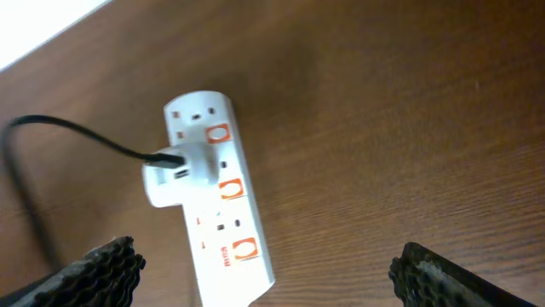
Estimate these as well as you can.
Operator: How far in front of the end effector tip, along its axis, is the white adapter at x=207, y=186?
Options: 8.4cm | 19.3cm | 12.7cm | 5.5cm
Robot: 12.7cm
Operator: For alignment with the white adapter at x=207, y=186, is a left correction of the hand required?
Options: No | Yes
Robot: Yes
